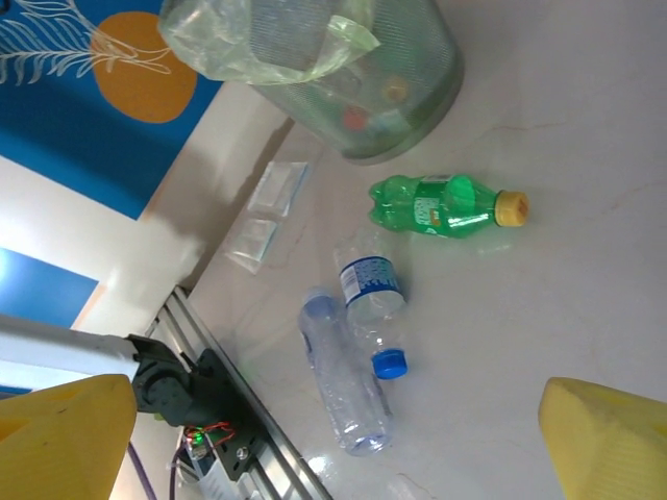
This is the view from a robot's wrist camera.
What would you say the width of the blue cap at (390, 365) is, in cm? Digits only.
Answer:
3.0
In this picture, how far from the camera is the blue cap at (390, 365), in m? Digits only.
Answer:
0.361
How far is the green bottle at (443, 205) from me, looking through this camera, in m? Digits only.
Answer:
0.372
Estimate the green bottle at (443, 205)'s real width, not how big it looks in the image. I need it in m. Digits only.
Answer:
0.056
